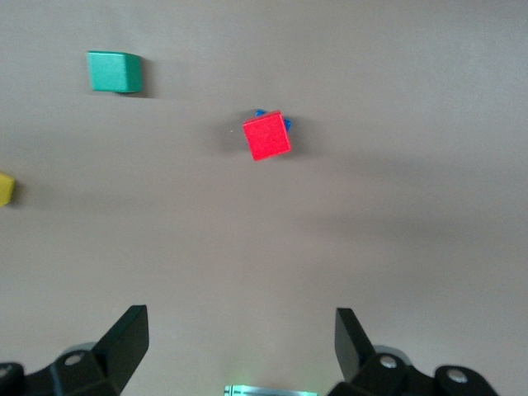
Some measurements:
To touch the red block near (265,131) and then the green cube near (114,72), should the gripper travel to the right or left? left
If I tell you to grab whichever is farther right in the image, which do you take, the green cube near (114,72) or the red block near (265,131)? the red block
